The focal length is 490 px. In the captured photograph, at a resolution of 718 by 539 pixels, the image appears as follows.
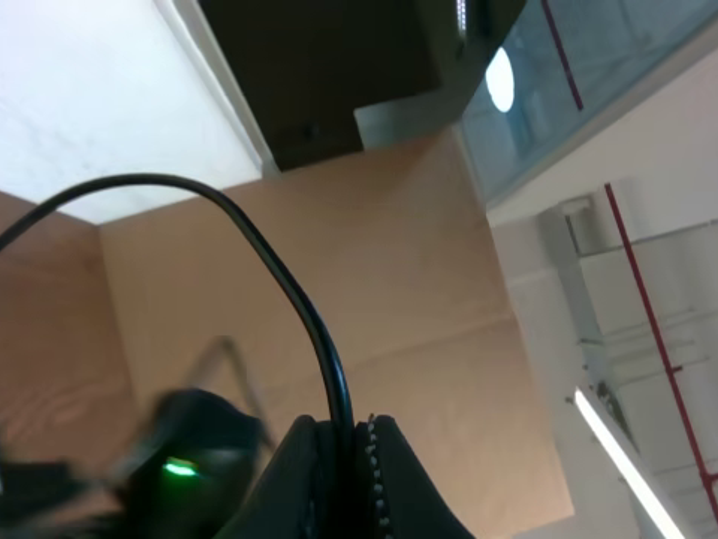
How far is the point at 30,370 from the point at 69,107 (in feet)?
1.210

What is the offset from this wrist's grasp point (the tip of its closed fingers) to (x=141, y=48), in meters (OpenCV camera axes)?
(-0.219, -0.260, 0.394)

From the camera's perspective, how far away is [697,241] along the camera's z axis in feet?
10.697

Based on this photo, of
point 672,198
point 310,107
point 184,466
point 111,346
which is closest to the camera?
point 184,466

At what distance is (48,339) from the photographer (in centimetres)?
72.2

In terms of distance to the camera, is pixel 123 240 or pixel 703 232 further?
pixel 703 232

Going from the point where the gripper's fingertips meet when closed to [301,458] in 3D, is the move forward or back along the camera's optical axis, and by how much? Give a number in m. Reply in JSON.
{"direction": "back", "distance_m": 0.022}

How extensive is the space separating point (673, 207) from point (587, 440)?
5.397 feet

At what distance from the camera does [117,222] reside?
38.78 inches

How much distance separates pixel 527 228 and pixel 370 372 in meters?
2.848

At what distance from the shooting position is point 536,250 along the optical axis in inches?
137.48

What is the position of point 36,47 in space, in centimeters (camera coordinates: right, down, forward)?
(-29.7, -20.5, 43.6)

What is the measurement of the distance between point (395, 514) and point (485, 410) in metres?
0.968

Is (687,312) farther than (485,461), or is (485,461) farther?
(687,312)

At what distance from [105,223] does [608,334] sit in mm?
3213

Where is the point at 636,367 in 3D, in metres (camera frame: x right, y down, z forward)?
(1.832, 0.647, 3.238)

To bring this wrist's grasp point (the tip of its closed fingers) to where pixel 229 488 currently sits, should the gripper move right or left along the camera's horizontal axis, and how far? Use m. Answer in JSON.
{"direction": "left", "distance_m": 0.063}

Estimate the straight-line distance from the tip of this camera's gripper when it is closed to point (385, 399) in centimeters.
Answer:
89.5

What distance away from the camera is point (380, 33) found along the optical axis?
0.676 meters

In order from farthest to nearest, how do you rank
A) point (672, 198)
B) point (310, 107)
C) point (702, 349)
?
point (702, 349), point (672, 198), point (310, 107)

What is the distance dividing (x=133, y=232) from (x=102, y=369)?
286mm

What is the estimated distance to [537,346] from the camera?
3.436 meters

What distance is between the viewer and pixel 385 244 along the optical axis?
988 millimetres

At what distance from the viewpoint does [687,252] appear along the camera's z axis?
325.5 cm

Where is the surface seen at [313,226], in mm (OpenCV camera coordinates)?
(-93, -87, 988)

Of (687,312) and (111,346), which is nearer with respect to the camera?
(111,346)

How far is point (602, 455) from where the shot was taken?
11.034 feet
